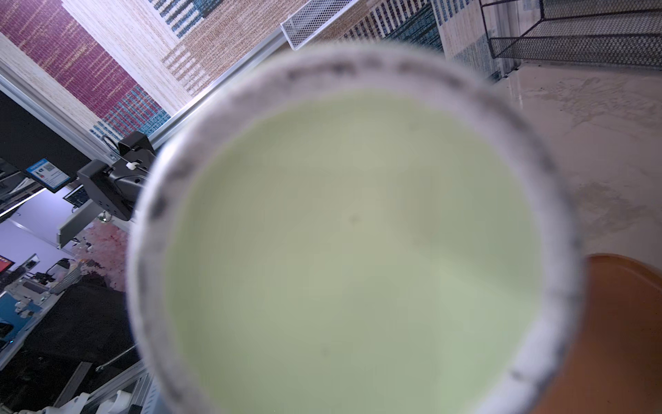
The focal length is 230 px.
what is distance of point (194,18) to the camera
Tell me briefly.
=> From the lens, point (194,18) is about 50.5cm away.
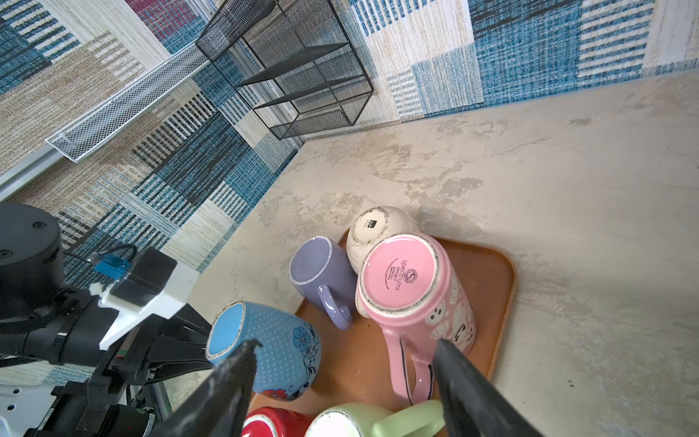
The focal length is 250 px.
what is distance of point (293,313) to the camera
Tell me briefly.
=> From the lens, point (293,313) is about 41.7cm away.
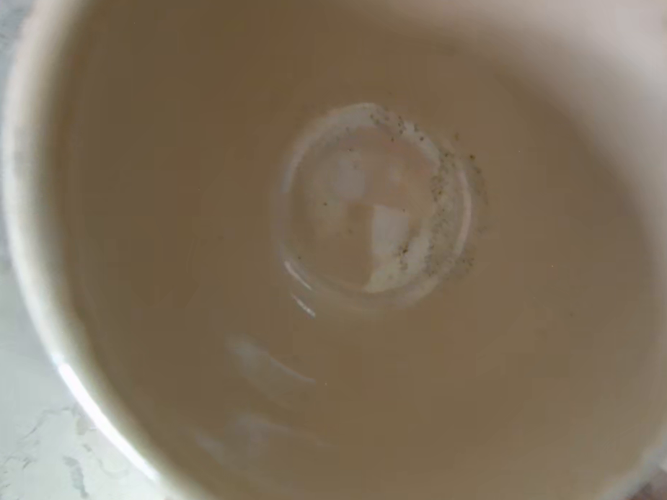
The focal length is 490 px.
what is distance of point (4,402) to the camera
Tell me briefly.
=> From the lens, point (4,402) is about 46.4cm away.
